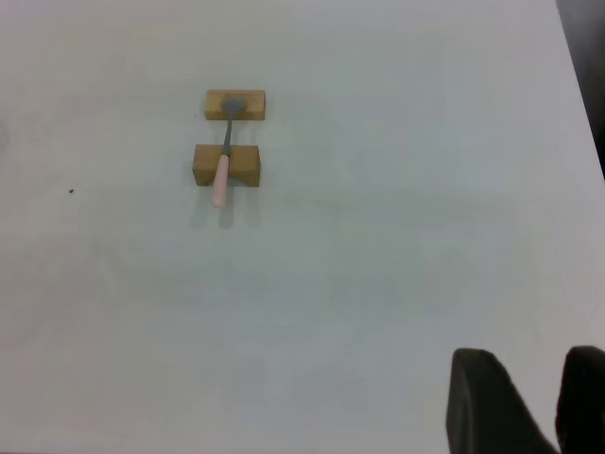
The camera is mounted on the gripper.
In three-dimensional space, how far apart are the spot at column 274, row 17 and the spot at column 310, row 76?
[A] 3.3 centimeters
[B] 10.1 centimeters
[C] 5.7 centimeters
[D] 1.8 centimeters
[B]
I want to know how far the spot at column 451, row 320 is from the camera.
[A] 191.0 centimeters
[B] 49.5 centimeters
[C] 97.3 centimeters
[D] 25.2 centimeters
[B]
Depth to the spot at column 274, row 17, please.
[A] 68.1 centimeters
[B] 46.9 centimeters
[A]
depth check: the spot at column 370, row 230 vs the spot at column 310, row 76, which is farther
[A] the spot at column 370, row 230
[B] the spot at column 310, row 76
[B]
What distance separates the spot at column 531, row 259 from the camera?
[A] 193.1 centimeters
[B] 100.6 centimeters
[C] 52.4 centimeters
[C]
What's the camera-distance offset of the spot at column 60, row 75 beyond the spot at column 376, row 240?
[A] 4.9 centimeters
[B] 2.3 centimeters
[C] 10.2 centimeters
[C]
